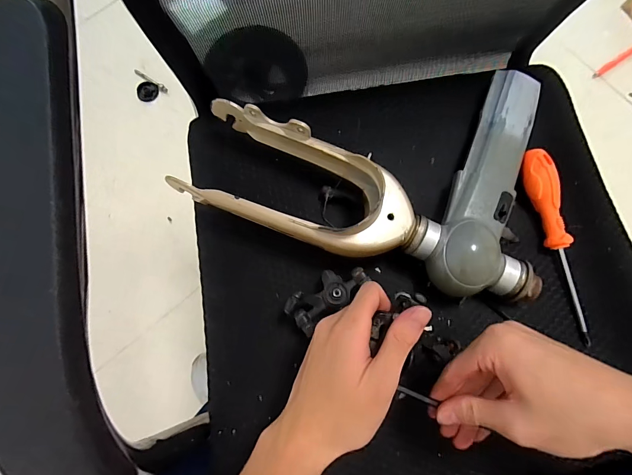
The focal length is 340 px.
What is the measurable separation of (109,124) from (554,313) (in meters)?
1.010

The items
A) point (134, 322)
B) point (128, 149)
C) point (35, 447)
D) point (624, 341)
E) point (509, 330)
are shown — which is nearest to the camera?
point (35, 447)

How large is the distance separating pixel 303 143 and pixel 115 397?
2.255ft

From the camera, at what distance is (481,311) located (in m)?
0.354

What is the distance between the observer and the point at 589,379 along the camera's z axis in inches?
7.96

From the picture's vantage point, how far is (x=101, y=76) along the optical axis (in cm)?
84.0

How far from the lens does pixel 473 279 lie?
1.034ft

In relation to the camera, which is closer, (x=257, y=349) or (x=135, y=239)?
(x=257, y=349)

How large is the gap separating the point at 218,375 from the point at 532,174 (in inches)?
15.04

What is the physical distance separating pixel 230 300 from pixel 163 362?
1.668 ft

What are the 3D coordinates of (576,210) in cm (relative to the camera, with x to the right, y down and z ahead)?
(28.4, -2.9, 36.6)

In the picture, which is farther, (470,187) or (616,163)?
(616,163)

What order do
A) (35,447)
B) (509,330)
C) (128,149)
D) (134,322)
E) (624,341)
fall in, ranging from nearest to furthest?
(35,447) → (509,330) → (624,341) → (134,322) → (128,149)

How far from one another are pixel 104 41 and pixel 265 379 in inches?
35.68

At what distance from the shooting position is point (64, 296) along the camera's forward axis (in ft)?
0.523

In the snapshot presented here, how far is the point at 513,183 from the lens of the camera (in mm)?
352

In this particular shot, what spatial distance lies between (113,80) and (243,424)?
89.7 cm

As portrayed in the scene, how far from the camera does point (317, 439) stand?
22.8cm

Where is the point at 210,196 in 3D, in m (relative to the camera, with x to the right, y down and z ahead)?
(-0.100, -0.039, 0.326)

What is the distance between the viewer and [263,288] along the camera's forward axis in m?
0.357

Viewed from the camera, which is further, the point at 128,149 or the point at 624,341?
the point at 128,149

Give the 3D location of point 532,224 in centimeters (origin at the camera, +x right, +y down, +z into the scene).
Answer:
(23.7, -1.4, 36.9)

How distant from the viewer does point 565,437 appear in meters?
0.201
